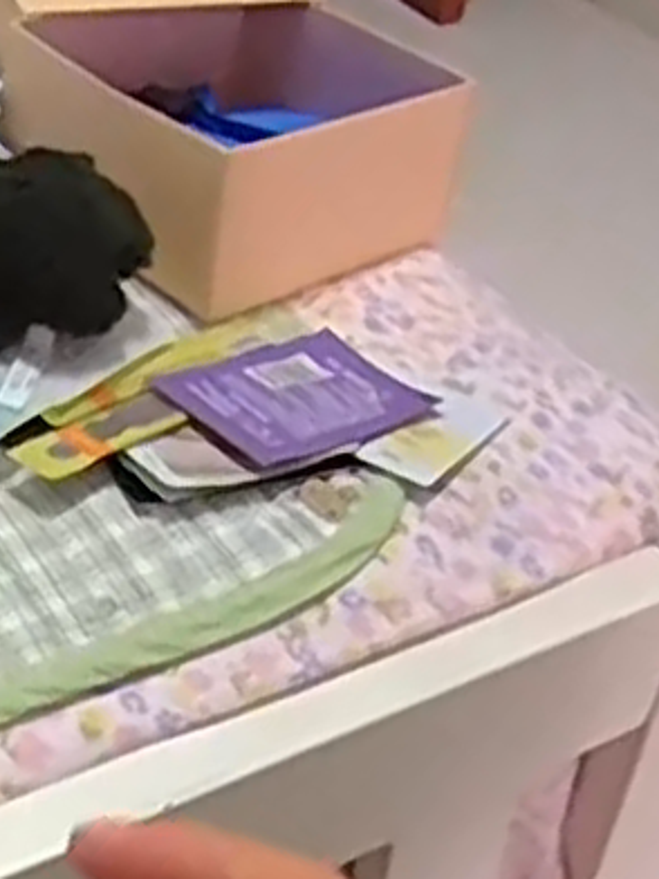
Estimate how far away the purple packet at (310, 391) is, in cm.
54.7
